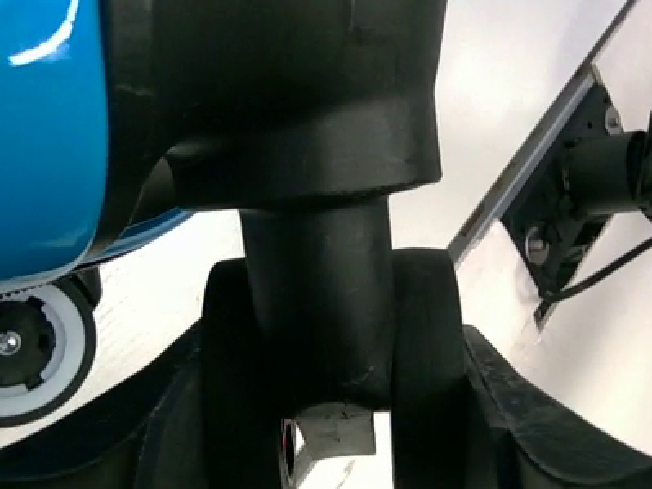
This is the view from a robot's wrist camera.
depth of the spot at pixel (131, 273): 29.3 centimeters
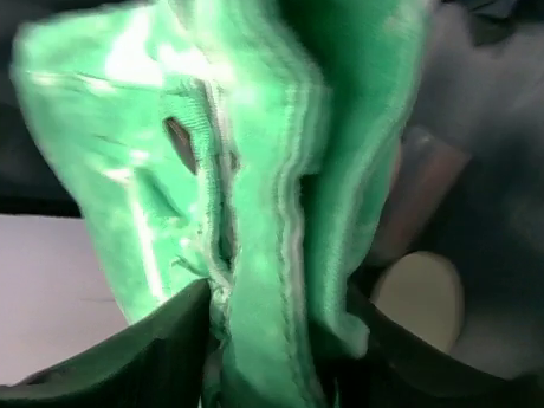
depth of the spot at pixel (2, 163): 46.0 centimeters
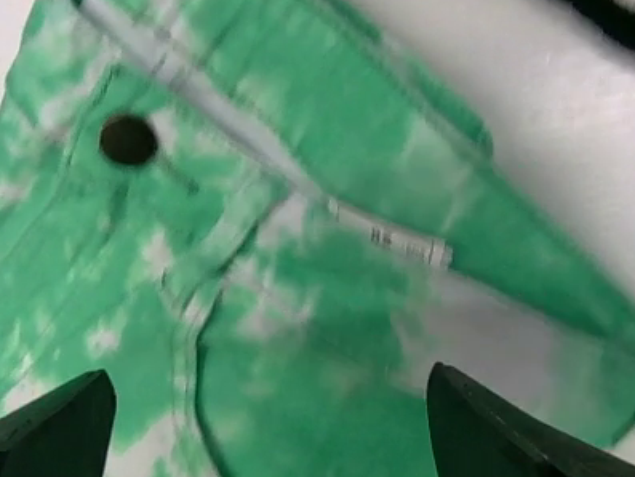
depth of the spot at pixel (499, 279): 19.2 centimeters
